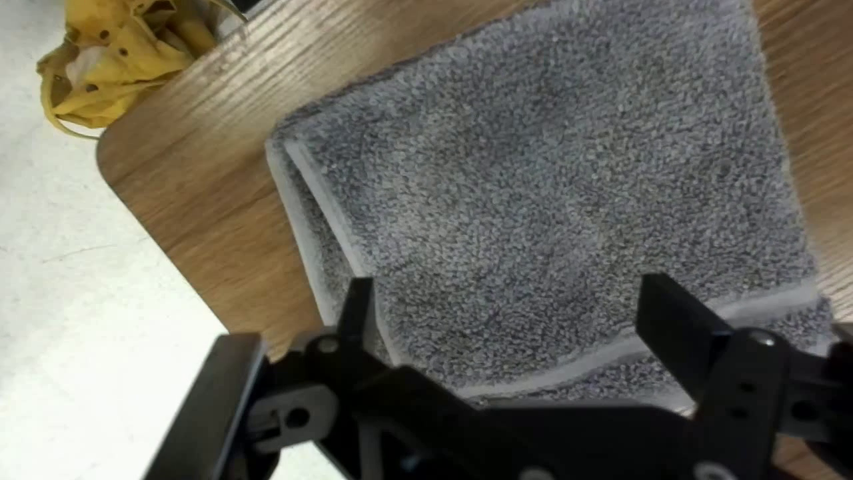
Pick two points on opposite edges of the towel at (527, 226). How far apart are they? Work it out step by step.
True size ≈ 18.0 cm
Edges: (310, 283), (788, 158)
Size in pixels = √((788 - 310)² + (283 - 158)²) = 494 px
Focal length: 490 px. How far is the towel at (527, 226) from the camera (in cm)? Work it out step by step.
Depth = focal length · true size / size in pixels = 490 · 18.0 / 494 = 17.9 cm
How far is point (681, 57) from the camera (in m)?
0.157
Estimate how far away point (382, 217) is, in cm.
18.0
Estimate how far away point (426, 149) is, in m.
0.172
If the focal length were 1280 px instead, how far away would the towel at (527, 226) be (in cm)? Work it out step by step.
Depth = focal length · true size / size in pixels = 1280 · 18.0 / 494 = 46.6 cm
